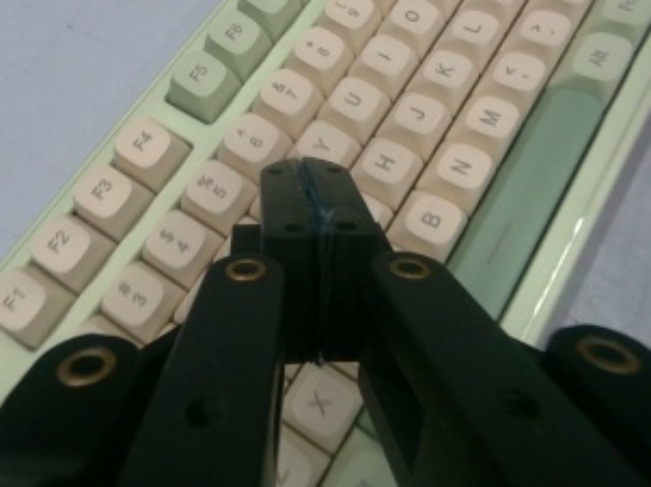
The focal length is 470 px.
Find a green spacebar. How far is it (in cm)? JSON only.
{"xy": [505, 229], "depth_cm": 12.5}
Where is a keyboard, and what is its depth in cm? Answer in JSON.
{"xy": [468, 82], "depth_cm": 14.4}
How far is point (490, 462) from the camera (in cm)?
4.7
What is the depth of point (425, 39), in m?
0.15
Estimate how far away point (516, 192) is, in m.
0.13
